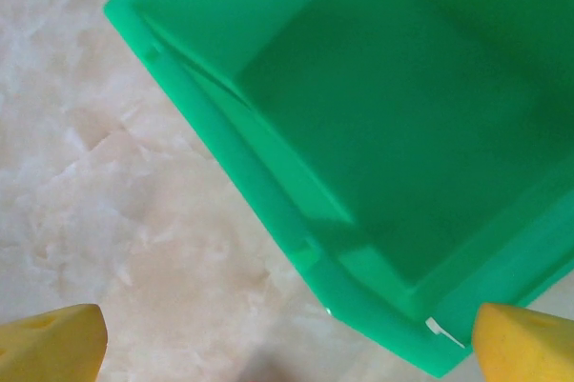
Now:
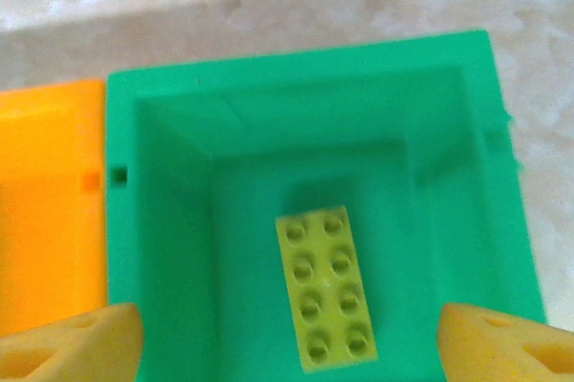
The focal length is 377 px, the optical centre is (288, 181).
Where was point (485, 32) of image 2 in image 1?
out of view
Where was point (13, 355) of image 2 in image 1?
on the gripper
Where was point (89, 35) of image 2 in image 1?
out of view
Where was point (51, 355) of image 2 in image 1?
on the gripper
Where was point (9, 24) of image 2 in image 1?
out of view
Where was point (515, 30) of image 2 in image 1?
out of view
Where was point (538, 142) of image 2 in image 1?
out of view
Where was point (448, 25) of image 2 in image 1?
out of view
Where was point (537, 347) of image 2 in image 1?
on the gripper
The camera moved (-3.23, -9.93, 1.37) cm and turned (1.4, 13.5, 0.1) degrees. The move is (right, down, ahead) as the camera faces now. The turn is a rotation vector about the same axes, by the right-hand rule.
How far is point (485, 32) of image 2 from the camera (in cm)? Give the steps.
In image 1: out of view, so can't triangulate
Depth by eye ≈ 11.1 cm
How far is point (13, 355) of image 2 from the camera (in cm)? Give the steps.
In image 1: it moves with the camera, so can't triangulate
Depth by eye ≈ 7.0 cm
